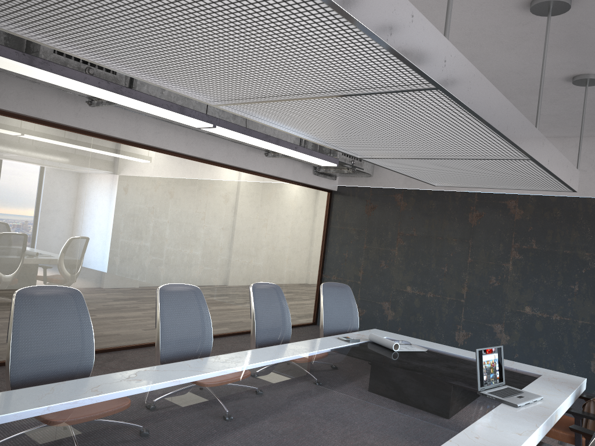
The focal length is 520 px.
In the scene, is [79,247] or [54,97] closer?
[54,97]

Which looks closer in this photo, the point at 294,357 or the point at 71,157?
the point at 294,357

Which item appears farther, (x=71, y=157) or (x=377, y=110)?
(x=71, y=157)

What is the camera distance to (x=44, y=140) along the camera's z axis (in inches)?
204

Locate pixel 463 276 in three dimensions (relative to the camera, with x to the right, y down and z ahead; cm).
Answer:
(251, 81, 777)

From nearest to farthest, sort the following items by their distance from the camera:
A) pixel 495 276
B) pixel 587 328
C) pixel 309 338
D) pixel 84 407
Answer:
pixel 84 407 < pixel 587 328 < pixel 495 276 < pixel 309 338

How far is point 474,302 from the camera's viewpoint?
7641mm

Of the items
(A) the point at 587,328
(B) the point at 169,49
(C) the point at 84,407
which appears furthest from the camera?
(A) the point at 587,328

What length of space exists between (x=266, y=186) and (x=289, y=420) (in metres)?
5.69

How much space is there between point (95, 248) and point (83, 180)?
768mm

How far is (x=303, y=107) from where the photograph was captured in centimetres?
279

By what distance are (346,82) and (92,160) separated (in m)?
4.15

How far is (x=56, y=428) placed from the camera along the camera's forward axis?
206 centimetres

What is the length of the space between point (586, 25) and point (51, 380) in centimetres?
421

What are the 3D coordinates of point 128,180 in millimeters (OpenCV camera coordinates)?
(-1959, -496, 5980)

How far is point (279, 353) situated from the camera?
3.70 meters

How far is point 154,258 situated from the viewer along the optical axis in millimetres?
6358

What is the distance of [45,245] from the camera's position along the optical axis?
5265mm

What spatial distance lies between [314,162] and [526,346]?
159 inches

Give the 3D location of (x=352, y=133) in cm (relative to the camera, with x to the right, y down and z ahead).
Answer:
(36, -58, 333)

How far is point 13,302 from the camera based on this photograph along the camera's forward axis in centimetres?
274

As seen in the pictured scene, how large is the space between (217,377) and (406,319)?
576 centimetres

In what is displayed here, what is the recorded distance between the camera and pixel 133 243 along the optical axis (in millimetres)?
6109
